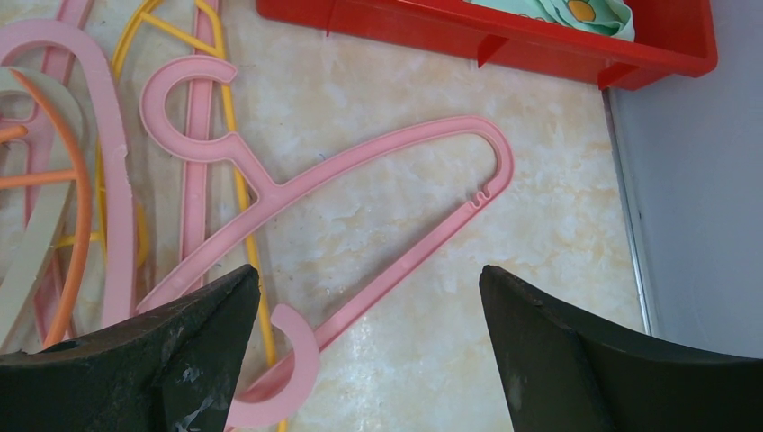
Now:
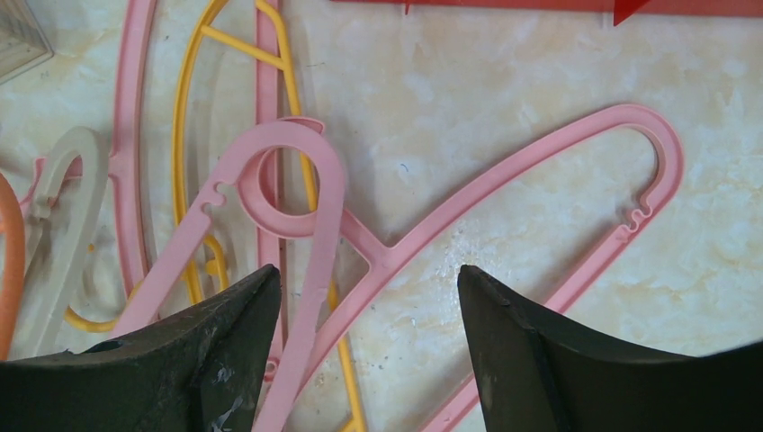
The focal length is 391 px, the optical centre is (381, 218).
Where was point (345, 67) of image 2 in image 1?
[273, 71]
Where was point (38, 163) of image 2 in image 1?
out of view
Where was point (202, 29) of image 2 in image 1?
[142, 14]
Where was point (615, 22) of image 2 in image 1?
[478, 66]
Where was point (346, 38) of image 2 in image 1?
[276, 48]
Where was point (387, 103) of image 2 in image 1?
[308, 103]
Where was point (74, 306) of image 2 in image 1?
out of view
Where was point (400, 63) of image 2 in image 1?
[321, 74]
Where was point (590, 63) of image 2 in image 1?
[464, 93]
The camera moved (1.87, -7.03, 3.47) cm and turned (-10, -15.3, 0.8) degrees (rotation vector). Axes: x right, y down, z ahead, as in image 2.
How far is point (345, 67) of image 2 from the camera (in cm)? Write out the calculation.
In image 1: (273, 71)
Lens distortion: small
Corrected for the turn = (273, 71) rotated by (10, 15.3, -0.8) degrees = (373, -5)
Shift in y = -5 − 67 = -72 px
Pixels from centre = -5 − 218 = -223 px
Depth = (focal length × move down − pixels from centre × move ahead) / shift = (391 × (-7.03) − (-223) × 3.47) / (-72) = (-2748.73 − (-773.81)) / (-72) = -1974.92 / (-72) = 27.4 cm
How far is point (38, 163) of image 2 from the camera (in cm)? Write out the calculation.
In image 1: out of view, so can't triangulate
Estimated depth ≈ 26.4 cm
